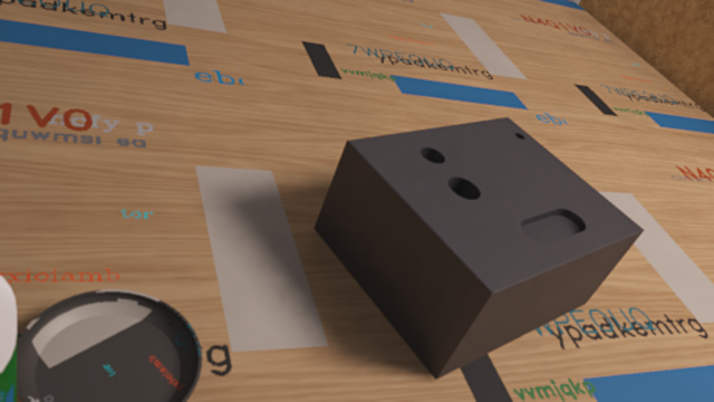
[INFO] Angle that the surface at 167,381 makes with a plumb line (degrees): 90 deg
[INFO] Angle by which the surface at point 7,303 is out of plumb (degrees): 29 deg
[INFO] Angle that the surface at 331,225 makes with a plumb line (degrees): 0 deg
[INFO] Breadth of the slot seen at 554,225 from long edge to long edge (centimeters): 1.9 cm
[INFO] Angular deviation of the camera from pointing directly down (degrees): 54 deg
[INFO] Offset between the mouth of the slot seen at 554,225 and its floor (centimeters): 0.5 cm
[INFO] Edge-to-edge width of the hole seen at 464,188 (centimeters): 1.9 cm
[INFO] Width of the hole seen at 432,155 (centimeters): 1.5 cm
